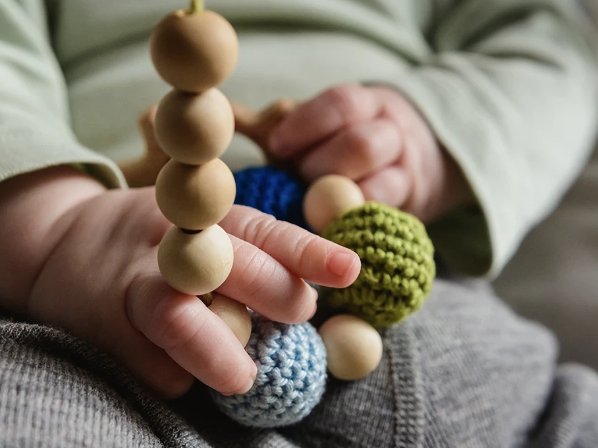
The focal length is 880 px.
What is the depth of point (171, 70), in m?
0.169
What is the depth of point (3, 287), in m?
0.257
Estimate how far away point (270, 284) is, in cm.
20.9
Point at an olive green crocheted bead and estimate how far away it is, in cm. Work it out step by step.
Pixel: (383, 263)
Opposite edges: (377, 202), (389, 325)
Apparent size = sqrt((389 - 377)^2 + (325 - 202)^2) = 124 px
Actual size: about 3.3 cm
Distance from the camera = focal length * actual size / apparent size = 880 * 3.3 / 124 = 23.4 cm
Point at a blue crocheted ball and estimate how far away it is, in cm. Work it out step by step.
Pixel: (280, 375)
Opposite edges: (252, 426), (307, 323)
Apparent size = sqrt((307 - 252)^2 + (426 - 323)^2) = 117 px
Actual size: about 2.9 cm
Distance from the camera = focal length * actual size / apparent size = 880 * 2.9 / 117 = 21.8 cm
